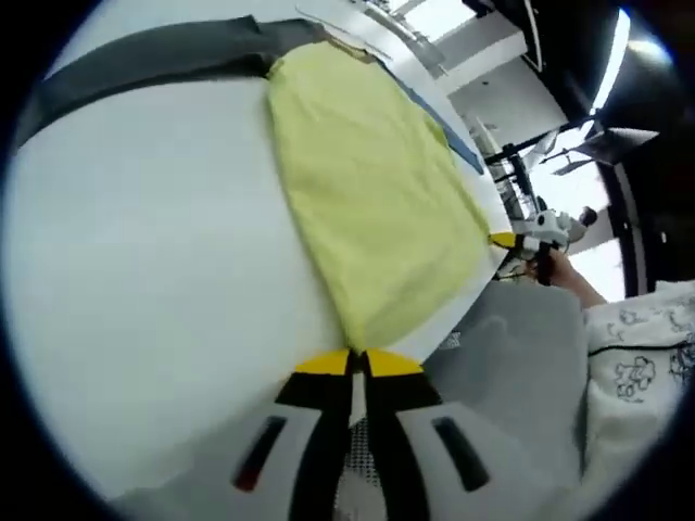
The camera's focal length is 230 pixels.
Estimate, in the real 3D scene, the distance from the spot at pixel (269, 373) to the spot at pixel (403, 206).
Options: 172 mm | 106 mm
Answer: 172 mm
Length of the straight line joining the spot at pixel (439, 131) and the spot at pixel (354, 392)?
Options: 418 mm | 695 mm
Answer: 418 mm
What's the distance between the spot at pixel (364, 353) and the spot at pixel (413, 325)?
Options: 6 mm | 14 mm | 66 mm | 31 mm
Answer: 66 mm
